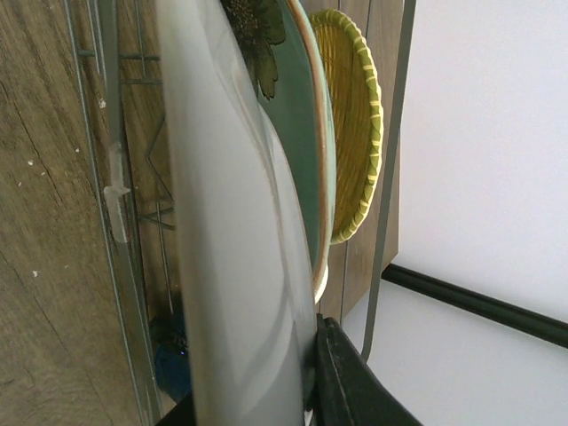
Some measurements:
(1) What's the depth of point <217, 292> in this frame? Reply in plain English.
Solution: Point <217, 292> sits about 5.7 cm away.
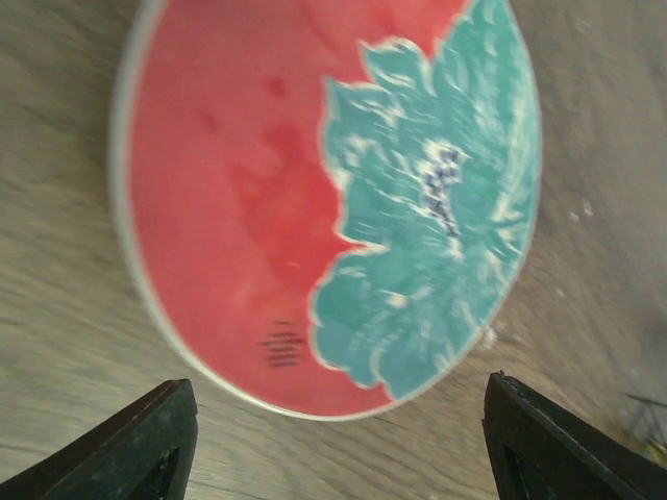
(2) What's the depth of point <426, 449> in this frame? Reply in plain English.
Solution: Point <426, 449> sits about 26.3 cm away.
